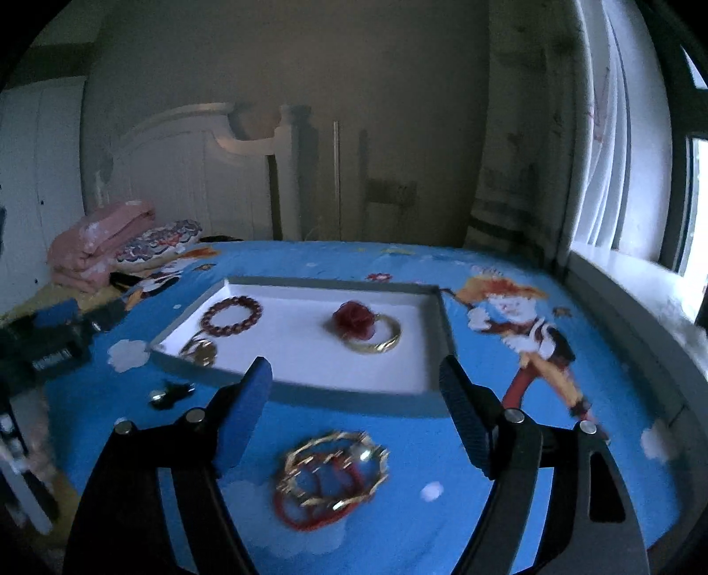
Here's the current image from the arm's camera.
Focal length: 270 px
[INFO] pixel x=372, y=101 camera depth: 0.817 meters.
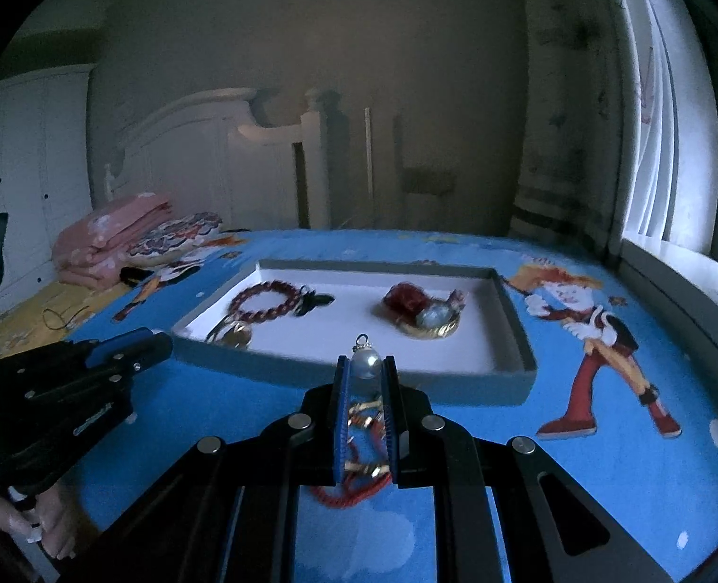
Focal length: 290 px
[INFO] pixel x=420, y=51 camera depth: 0.733 meters.
